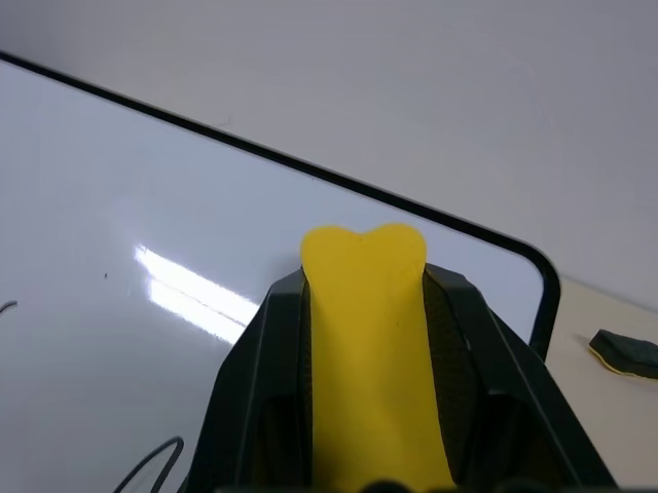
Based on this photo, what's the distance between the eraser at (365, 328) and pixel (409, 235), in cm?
roughly 2.6 cm
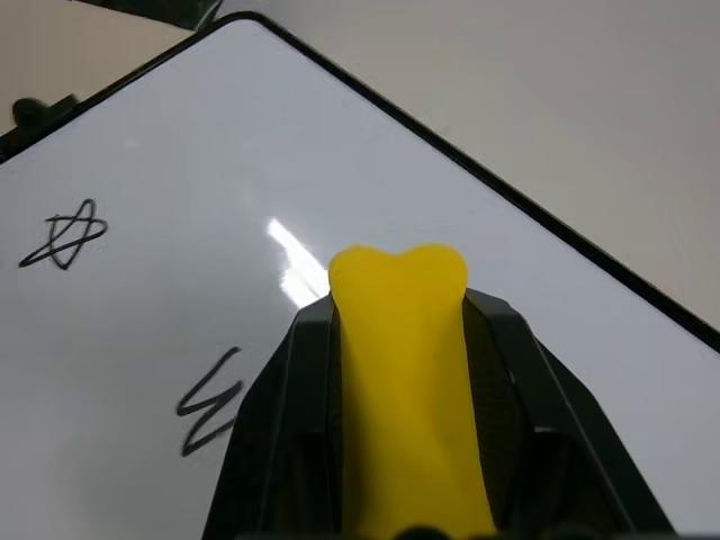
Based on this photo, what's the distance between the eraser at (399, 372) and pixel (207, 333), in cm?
roughly 5.7 cm
